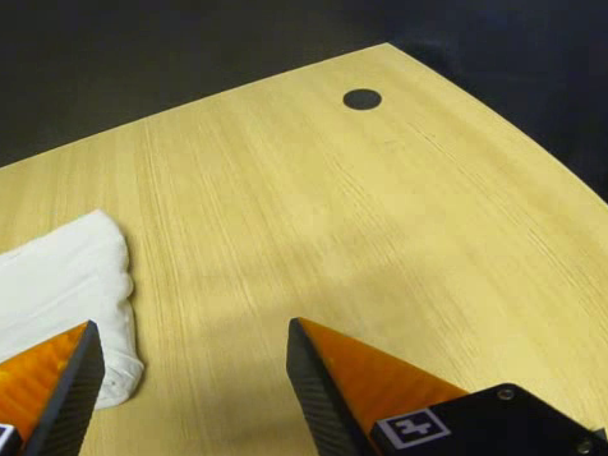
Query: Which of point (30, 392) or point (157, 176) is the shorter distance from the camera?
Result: point (30, 392)
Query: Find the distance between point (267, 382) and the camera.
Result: about 0.32 m
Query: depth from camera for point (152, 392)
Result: about 0.32 m
